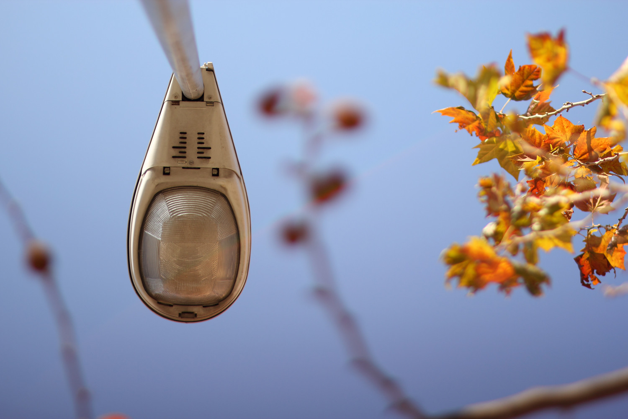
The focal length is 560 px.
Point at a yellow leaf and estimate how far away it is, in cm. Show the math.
Location: (473, 86)
Edges: (435, 80), (498, 89)
Span in the image = √((498 − 435)² + (89 − 80)²) = 64 px
Real span ≈ 13.1 cm
Distance from the camera = focal length × real span / span in the image = 560 × 13.1 / 64 = 114.6 cm
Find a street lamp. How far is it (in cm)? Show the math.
Location: (189, 210)
Edges: (186, 321), (207, 63)
Span in the image = √((207 − 186)² + (321 − 63)²) = 259 px
Real span ≈ 68.0 cm
Distance from the camera = focal length × real span / span in the image = 560 × 68.0 / 259 = 147.0 cm
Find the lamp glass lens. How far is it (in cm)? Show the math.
Location: (189, 247)
Edges: (188, 304), (189, 187)
Span in the image = √((189 − 188)² + (304 − 187)²) = 117 px
Real span ≈ 30.8 cm
Distance from the camera = focal length × real span / span in the image = 560 × 30.8 / 117 = 147.4 cm
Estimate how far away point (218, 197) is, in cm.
144.9
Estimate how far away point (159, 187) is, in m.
1.43
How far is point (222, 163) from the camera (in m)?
1.46
